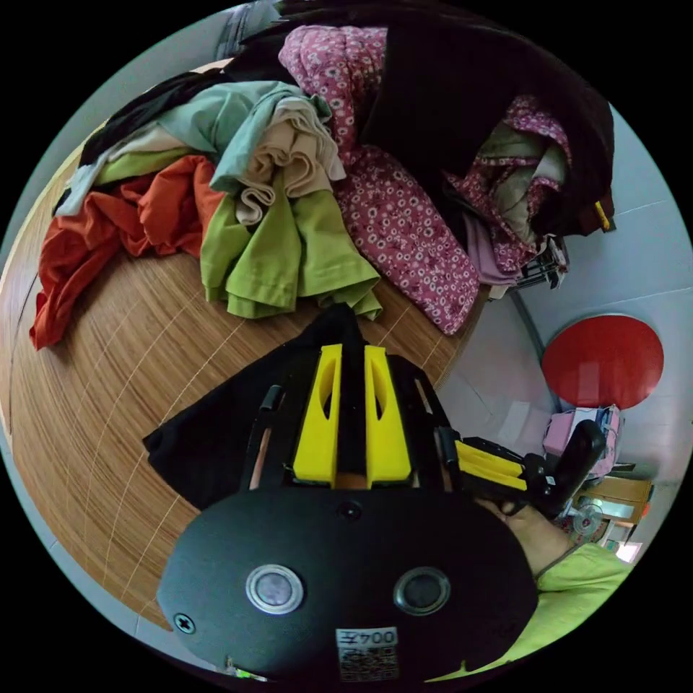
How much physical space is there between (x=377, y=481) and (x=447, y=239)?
1.121 feet

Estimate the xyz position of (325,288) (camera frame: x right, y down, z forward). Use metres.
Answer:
(-0.026, -0.073, 0.224)

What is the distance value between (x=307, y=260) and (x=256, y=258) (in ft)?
0.185

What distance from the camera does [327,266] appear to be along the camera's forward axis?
0.216 meters

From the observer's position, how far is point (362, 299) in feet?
0.828

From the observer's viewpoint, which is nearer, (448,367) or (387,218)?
(387,218)

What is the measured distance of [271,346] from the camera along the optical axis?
23.6 centimetres

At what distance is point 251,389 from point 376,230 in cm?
25.3

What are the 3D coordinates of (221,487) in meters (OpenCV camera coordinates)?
(-0.151, 0.159, 0.183)

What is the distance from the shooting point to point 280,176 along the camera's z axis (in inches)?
6.35

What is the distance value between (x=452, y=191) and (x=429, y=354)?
0.288m

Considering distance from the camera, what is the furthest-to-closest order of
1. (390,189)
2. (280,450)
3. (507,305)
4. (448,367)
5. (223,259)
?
(507,305) → (448,367) → (390,189) → (223,259) → (280,450)

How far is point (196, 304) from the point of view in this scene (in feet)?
0.688

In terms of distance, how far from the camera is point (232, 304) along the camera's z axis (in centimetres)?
20.2

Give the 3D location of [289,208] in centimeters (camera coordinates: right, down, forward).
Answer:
(-6.6, -16.2, 19.0)

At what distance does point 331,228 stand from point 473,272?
0.823 ft

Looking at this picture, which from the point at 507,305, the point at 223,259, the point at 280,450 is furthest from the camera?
the point at 507,305

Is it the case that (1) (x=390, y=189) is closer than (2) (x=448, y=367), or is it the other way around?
(1) (x=390, y=189)

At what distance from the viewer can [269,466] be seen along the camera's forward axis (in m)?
0.061

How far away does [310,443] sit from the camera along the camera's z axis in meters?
0.069

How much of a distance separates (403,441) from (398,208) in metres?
0.298

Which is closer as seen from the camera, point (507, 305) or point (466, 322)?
point (466, 322)

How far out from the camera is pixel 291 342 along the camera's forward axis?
227 mm
